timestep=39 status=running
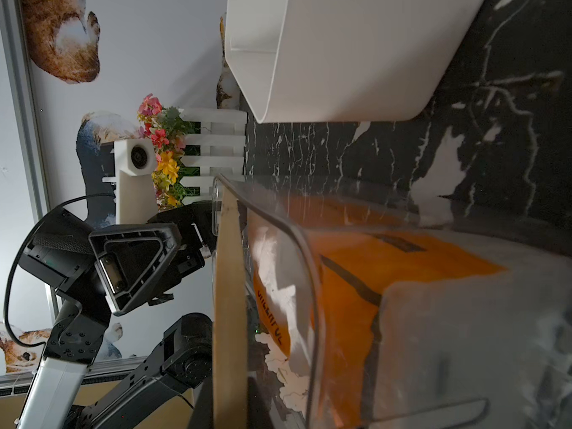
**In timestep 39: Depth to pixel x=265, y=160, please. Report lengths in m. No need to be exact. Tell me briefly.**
Somewhere near 0.44 m.

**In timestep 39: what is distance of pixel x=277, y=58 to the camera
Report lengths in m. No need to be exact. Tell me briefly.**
Roughly 0.13 m.

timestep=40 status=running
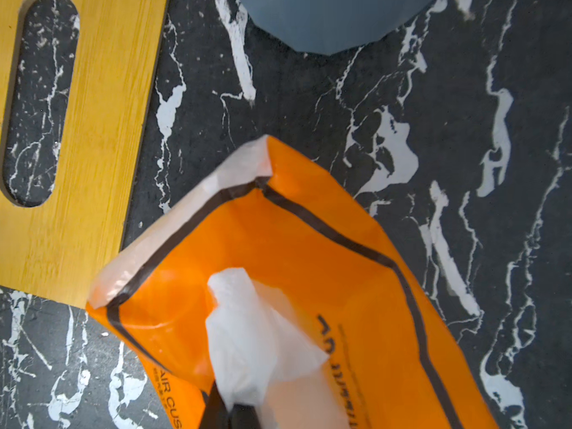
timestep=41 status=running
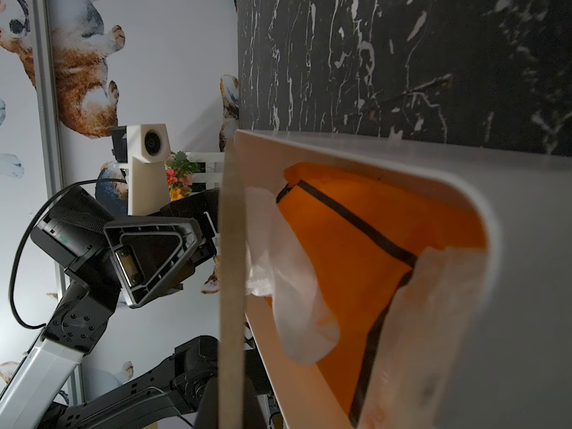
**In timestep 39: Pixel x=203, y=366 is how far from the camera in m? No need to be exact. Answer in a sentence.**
It's 0.37 m away.

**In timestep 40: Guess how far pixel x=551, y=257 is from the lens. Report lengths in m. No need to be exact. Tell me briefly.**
Maybe 0.19 m.

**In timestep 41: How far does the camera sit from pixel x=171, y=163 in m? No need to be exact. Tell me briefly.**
Roughly 0.52 m.

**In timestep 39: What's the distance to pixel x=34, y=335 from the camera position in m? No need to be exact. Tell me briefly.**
0.57 m.

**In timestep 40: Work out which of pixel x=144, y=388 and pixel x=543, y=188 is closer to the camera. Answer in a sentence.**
Pretty sure it's pixel x=144, y=388.

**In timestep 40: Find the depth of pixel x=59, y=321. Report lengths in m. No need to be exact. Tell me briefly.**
Close to 0.15 m.

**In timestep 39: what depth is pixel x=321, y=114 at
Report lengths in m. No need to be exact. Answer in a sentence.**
I'd say 0.16 m.

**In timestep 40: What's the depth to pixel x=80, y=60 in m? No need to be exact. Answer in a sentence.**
The camera is 0.15 m from pixel x=80, y=60.

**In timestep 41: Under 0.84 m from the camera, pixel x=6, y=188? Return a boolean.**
true

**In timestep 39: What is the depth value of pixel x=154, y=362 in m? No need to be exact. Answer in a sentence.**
It's roughly 0.38 m from the lens.

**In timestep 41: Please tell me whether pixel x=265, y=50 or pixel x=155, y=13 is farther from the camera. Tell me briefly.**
Pixel x=155, y=13, by depth.

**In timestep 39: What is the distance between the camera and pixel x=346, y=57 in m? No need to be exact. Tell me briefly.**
0.14 m or so.

